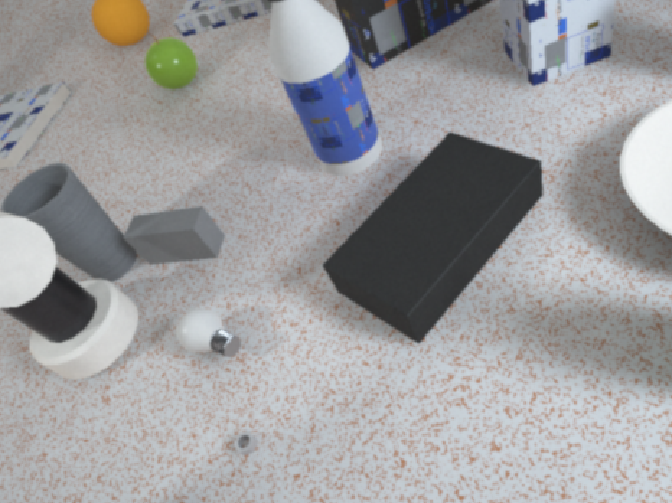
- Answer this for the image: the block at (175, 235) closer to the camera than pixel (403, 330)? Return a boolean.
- False
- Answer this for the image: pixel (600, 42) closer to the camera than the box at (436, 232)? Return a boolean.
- False
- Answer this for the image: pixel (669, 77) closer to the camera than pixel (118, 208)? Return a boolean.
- True
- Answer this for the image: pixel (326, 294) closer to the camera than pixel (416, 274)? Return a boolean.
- False
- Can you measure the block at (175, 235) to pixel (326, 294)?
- About 150 mm
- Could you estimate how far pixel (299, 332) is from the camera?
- About 400 mm
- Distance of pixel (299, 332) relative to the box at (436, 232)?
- About 128 mm
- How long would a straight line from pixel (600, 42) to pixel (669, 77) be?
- About 66 mm
